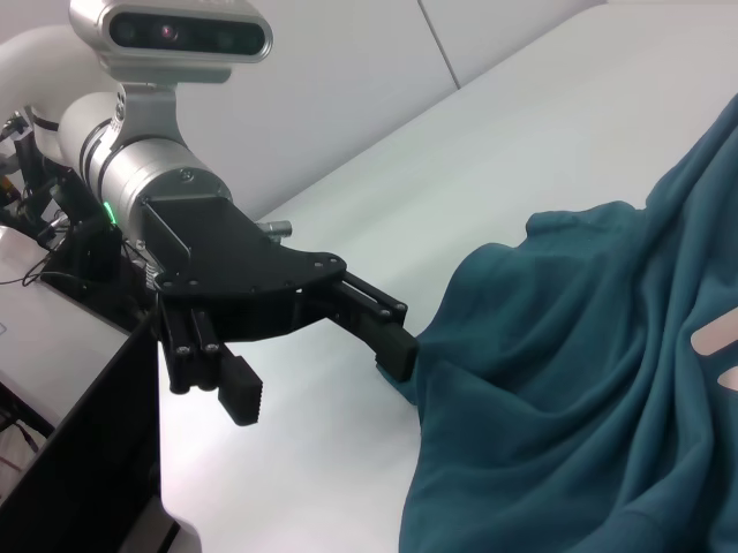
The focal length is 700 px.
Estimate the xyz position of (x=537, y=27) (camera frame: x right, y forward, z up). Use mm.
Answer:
(193, 835, 301)

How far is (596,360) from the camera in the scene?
0.334 m

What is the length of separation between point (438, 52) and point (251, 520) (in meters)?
0.610

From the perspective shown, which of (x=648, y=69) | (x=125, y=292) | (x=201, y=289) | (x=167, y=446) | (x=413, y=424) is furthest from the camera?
(x=125, y=292)

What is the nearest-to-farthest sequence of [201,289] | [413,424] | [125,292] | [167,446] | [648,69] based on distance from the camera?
[201,289] < [413,424] < [167,446] < [648,69] < [125,292]

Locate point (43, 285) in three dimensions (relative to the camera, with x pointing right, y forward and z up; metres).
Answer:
(-0.864, 1.832, -0.013)

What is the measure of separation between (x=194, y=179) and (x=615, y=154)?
30.1 centimetres

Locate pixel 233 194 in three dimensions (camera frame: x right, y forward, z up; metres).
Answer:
(-0.169, 0.833, 0.103)

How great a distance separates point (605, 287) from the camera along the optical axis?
1.209 feet

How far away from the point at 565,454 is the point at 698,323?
86 mm

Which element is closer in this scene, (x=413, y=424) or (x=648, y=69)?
(x=413, y=424)

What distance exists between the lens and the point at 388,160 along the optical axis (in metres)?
0.756

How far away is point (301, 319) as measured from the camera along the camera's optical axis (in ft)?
0.992

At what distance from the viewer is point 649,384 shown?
0.310 m

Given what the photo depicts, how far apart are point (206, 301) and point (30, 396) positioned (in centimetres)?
190.9

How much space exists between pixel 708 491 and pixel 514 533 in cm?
7.4

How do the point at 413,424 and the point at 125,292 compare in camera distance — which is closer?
the point at 413,424

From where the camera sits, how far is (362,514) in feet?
1.112

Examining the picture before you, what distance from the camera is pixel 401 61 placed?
32.15 inches

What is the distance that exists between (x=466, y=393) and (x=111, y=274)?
66.50 inches

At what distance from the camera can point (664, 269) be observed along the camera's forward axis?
35.5cm

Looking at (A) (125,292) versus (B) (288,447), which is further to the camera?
(A) (125,292)

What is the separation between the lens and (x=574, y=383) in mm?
330
